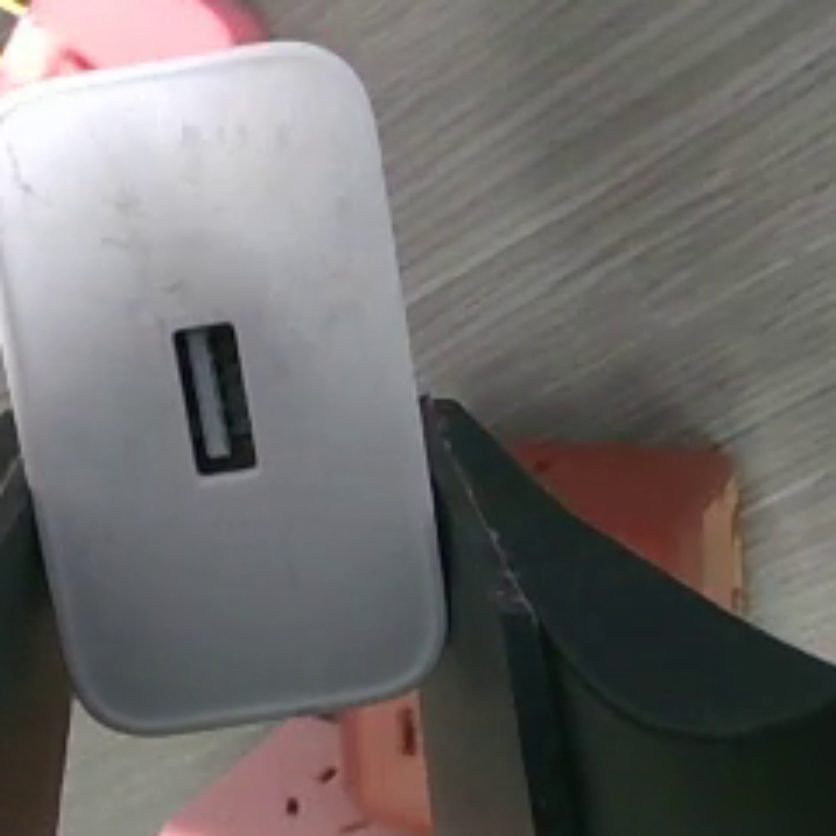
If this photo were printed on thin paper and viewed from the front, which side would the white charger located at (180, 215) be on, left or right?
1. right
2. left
2.
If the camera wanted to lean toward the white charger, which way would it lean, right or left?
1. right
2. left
2.
